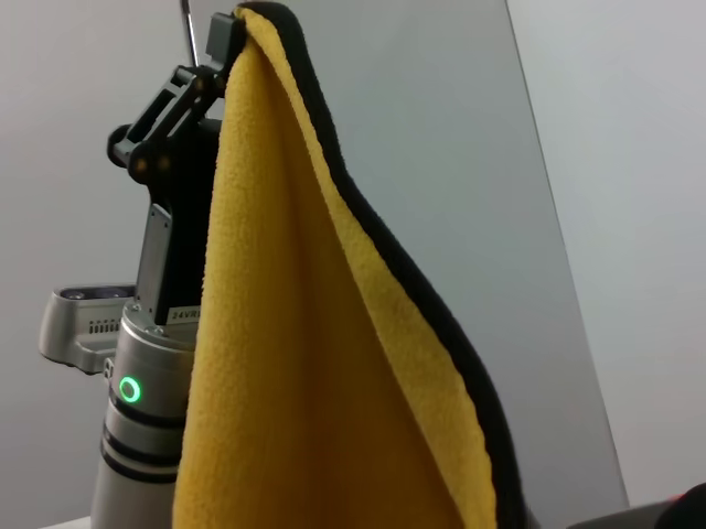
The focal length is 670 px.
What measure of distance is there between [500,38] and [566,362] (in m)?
0.394

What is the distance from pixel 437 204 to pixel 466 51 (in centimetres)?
19.7

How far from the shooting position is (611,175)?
2.321ft

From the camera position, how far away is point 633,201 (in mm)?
684

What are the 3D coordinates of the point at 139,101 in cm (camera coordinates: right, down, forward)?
(-24.4, -18.2, 74.5)

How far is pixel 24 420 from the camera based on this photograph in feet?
2.190

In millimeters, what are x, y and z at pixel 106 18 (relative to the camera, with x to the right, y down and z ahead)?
(-286, -280, 761)

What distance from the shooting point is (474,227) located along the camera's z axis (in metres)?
0.758

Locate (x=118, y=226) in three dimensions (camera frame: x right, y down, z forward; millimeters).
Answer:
(-257, -43, 716)

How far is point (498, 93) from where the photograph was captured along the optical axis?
31.41 inches

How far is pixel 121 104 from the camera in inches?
29.20

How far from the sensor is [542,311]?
0.749 m

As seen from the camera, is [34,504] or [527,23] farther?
[527,23]

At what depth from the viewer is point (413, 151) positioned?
76.7 cm

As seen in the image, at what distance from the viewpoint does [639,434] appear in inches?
28.60

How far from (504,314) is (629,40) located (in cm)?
30.5

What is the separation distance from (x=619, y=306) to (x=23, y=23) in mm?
722

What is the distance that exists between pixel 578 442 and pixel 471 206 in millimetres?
282

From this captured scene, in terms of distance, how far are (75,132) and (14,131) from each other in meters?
0.061
